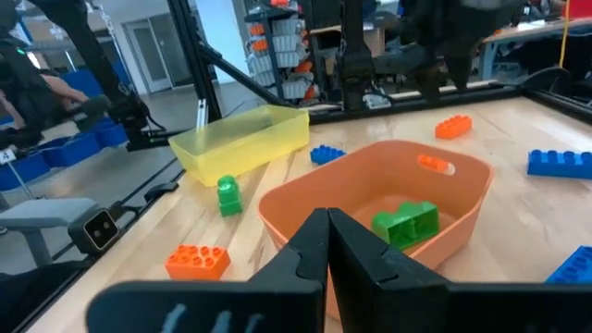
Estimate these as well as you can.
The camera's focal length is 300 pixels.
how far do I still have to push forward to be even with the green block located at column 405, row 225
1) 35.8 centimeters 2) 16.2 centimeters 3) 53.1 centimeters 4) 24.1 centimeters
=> 2) 16.2 centimeters
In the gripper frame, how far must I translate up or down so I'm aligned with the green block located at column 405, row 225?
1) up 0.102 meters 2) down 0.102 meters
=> 2) down 0.102 meters
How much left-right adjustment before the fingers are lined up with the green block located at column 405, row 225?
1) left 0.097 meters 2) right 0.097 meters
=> 2) right 0.097 meters
